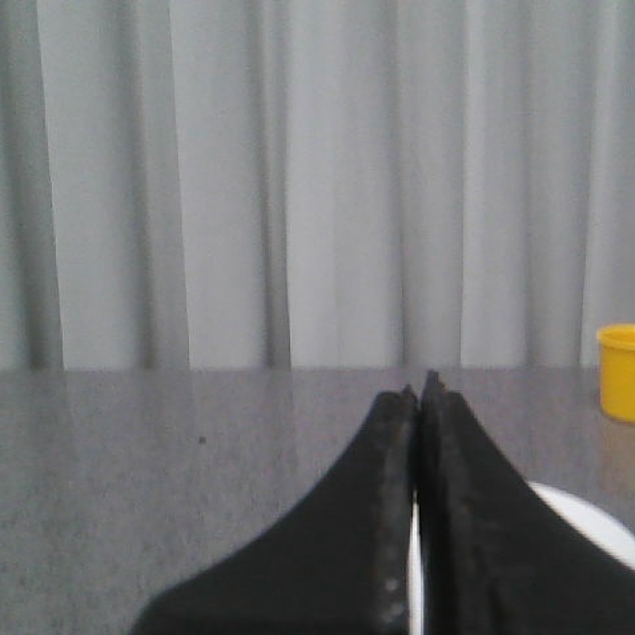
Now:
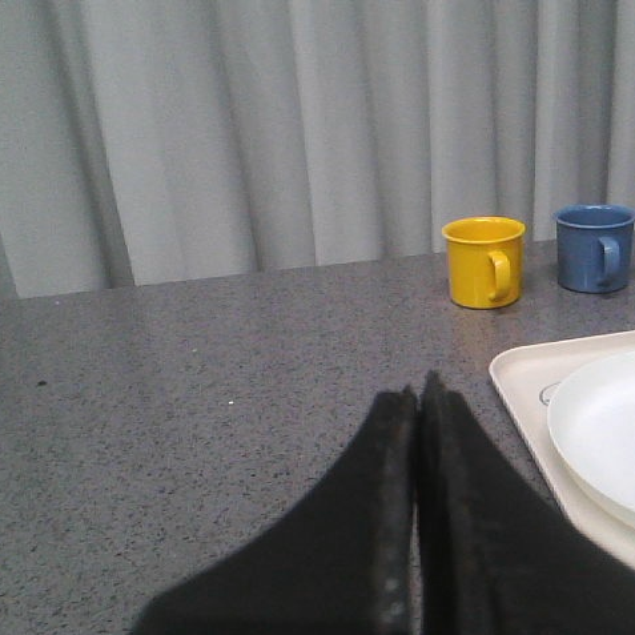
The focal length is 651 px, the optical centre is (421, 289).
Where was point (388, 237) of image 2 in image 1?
[534, 346]
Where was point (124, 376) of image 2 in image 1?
[275, 443]
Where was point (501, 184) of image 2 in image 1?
out of view
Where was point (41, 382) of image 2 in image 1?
[201, 441]
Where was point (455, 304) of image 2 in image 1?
[606, 415]
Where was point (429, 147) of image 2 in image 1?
[584, 259]
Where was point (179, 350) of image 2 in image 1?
[326, 427]
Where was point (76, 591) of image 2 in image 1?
hidden
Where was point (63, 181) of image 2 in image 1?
[246, 268]
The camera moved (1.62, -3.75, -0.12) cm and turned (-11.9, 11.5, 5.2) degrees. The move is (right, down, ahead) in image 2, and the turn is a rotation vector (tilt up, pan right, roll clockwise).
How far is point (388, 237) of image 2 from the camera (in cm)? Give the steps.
Match in image 1: (534, 346)
Lens distortion: small
With the camera's turn undone = (534, 346) rotated by (11.9, -11.5, -5.2) degrees = (401, 206)
Shift in y = 206 − 237 = -31 px
Pixels from centre = 206 − 289 = -83 px
Depth = (focal length × move down − pixels from centre × move ahead) ÷ shift = (651 × (-3.75) − (-83) × (-0.12)) ÷ (-31) = (-2441.25 − 9.96) ÷ (-31) = -2451.21 ÷ (-31) = 79.1 cm
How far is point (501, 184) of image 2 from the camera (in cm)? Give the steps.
Match in image 1: out of view, so can't triangulate
Depth by eye ≈ 78.8 cm
